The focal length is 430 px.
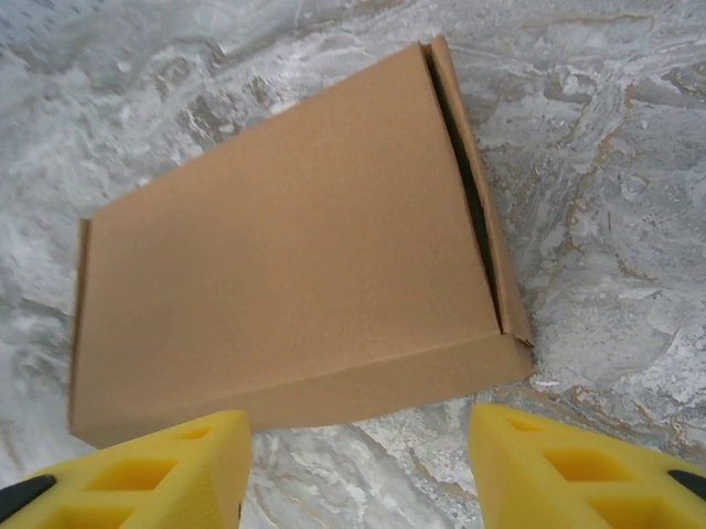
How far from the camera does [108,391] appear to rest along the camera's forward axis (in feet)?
0.852

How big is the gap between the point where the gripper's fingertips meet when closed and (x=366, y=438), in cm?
15.6

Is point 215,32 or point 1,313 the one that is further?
point 1,313

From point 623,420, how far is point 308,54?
31.9 cm

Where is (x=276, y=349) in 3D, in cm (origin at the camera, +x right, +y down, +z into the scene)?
(-3.8, 4.1, 21.0)

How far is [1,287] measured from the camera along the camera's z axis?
1.537 ft

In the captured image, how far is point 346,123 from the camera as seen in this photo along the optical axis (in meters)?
0.228

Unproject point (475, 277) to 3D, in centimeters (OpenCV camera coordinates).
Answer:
(5.0, 0.5, 17.6)

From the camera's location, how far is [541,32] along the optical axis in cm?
25.2

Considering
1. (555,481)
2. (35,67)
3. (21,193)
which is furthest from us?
(35,67)

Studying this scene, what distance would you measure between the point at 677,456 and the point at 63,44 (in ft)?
2.430

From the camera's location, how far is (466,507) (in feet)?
0.674

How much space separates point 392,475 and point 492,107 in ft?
0.707

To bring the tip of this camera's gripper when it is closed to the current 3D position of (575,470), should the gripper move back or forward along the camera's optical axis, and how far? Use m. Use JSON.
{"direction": "back", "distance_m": 0.021}

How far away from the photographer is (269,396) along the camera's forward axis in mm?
215

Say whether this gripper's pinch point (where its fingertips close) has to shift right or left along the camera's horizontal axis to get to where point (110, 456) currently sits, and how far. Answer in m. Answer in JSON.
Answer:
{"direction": "left", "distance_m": 0.042}

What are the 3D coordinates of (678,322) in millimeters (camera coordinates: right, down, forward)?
(142, 25, 186)

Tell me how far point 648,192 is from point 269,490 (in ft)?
0.856

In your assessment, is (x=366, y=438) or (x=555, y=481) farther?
(x=366, y=438)

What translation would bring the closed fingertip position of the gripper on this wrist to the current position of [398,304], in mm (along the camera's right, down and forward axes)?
(18, -18, 94)

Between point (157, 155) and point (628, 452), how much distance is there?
1.379ft

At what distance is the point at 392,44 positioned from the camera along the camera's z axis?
0.302 meters

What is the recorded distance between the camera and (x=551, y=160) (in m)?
0.230

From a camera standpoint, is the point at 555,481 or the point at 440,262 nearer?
the point at 555,481

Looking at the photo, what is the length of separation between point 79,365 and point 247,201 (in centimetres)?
16.0

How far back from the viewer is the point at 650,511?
59 millimetres

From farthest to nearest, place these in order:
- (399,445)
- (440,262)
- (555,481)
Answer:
(399,445)
(440,262)
(555,481)
